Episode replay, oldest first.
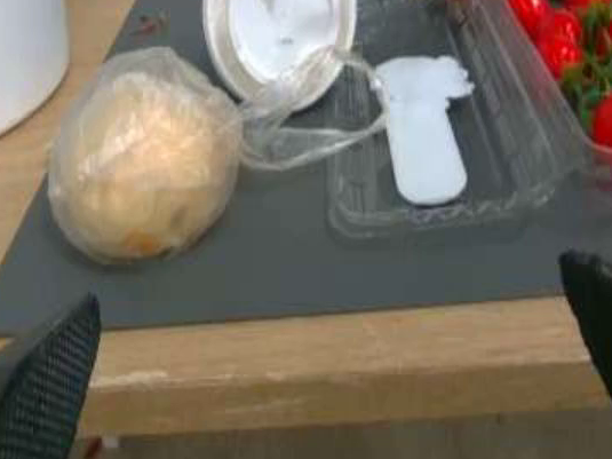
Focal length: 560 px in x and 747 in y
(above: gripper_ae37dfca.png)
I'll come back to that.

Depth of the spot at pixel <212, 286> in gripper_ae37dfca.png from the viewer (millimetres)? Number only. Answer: 247
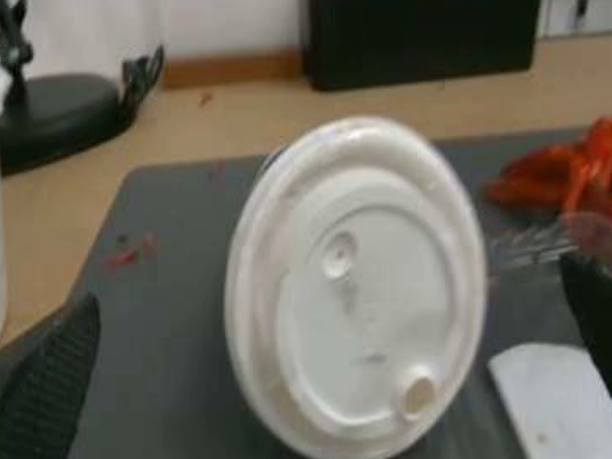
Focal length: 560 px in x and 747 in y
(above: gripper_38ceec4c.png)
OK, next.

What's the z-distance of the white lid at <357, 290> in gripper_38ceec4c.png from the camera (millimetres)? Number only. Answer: 177
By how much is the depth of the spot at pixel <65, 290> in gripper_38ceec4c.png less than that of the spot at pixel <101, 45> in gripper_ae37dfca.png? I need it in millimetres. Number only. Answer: 151
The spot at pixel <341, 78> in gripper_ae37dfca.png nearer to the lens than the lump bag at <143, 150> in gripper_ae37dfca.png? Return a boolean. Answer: False
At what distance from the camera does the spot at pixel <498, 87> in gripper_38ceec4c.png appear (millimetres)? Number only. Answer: 540
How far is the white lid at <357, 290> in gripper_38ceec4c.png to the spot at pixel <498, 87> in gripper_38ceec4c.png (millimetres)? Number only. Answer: 415
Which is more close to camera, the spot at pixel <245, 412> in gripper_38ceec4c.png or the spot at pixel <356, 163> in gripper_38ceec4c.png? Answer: spot at pixel <356, 163> in gripper_38ceec4c.png
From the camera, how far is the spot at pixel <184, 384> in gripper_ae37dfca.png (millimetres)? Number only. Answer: 215
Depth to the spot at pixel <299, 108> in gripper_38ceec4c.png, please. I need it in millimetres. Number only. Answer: 524
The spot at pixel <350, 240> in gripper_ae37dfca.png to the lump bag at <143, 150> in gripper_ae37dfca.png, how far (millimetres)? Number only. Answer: 99
